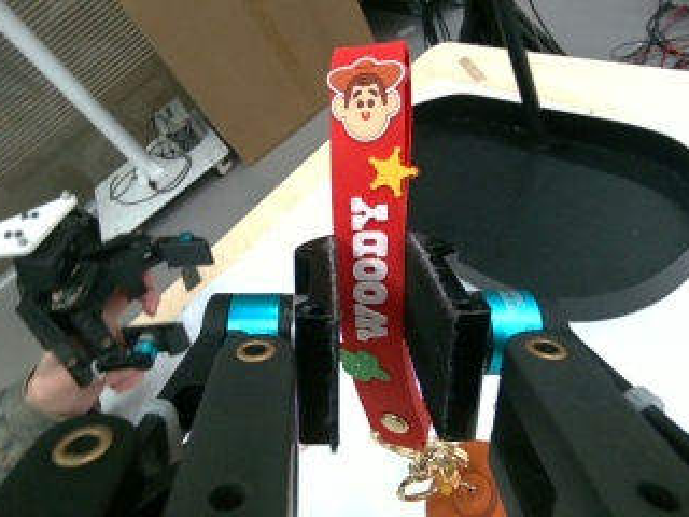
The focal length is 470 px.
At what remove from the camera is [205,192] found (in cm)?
192.2

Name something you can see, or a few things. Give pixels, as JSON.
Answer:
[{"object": "red Woody strap", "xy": [369, 216]}]

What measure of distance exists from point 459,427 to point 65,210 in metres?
0.326

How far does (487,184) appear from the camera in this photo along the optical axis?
0.405 metres

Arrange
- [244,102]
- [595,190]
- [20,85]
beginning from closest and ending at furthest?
[595,190], [244,102], [20,85]

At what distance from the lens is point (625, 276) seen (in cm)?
30.1

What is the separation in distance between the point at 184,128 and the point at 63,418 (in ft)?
6.106

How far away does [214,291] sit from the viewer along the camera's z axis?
489 millimetres

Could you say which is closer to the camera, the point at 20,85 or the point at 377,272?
the point at 377,272

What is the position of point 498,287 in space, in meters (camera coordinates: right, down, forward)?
(0.101, 0.019, 0.314)

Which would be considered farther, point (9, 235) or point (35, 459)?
point (9, 235)

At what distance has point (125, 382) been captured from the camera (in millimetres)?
387

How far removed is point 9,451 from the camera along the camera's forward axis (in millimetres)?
325

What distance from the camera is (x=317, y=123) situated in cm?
187.1

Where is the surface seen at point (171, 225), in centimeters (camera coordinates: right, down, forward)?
(-71.2, -13.7, 188.4)

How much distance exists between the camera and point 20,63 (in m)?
1.878

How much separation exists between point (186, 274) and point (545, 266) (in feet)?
1.290

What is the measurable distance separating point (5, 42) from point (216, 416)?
2.403 metres
